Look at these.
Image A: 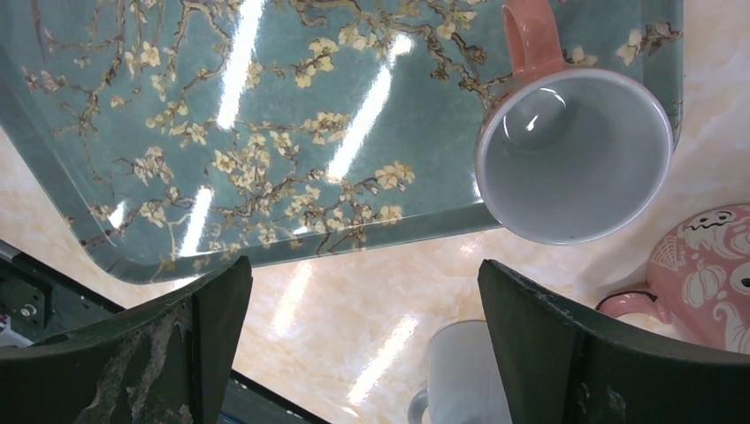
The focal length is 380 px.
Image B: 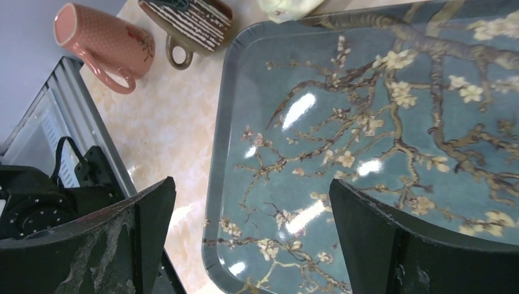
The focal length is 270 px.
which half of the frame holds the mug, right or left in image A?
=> Right.
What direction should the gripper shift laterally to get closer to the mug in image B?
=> Left.
